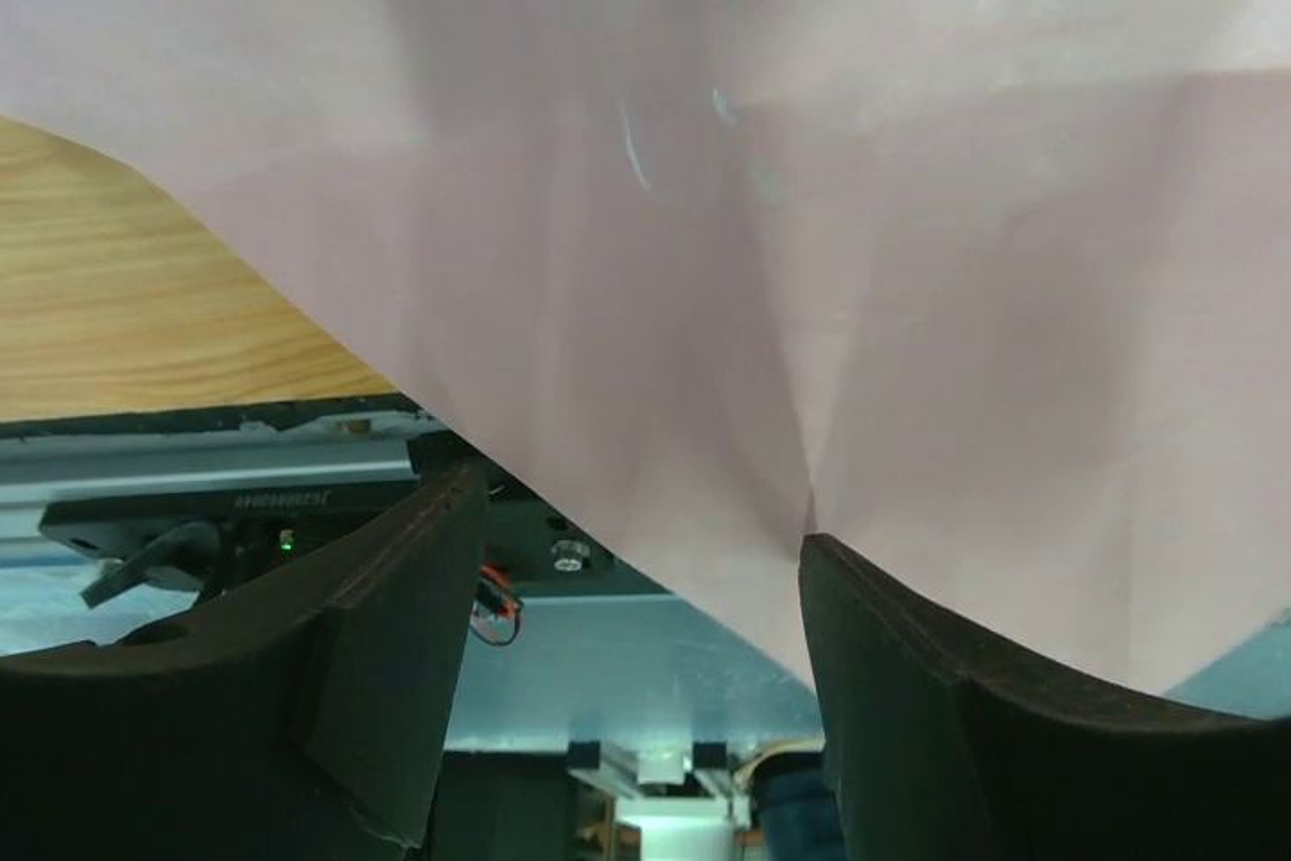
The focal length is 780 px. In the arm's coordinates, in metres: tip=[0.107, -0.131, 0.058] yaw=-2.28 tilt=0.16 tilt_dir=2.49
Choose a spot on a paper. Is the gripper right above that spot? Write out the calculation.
Paper: at (897, 273)
Where the gripper would land: (637, 424)
Offset right in the picture ≈ 0.047 m
Offset up in the picture ≈ 0.033 m
Picture right, in the arm's axes = (cos(yaw), sin(yaw)) = (cos(-2.28), sin(-2.28)) = (-0.651, -0.759)
Picture up, in the arm's axes = (-sin(yaw), cos(yaw)) = (0.759, -0.651)
Move = offset right × picture right + offset up × picture up = 0.047 × (-0.651, -0.759) + 0.033 × (0.759, -0.651) = (-0.006, -0.057) m
Goal = tip + move = (0.107, -0.131) + (-0.006, -0.057) = (0.101, -0.188) m
Distance to move = √((-0.006)² + (-0.057)²) = 0.057 m
Lined up (within 0.02 m)? 0.057 ≥ 0.02, so no
